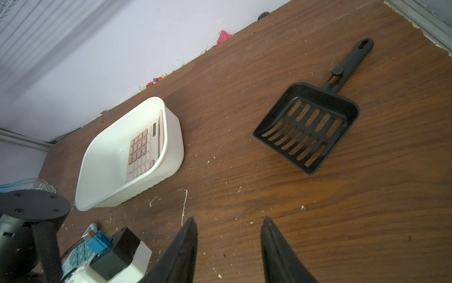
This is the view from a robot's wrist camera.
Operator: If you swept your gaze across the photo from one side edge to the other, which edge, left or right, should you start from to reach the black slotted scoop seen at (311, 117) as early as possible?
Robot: right
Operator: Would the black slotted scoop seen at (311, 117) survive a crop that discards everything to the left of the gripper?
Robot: yes
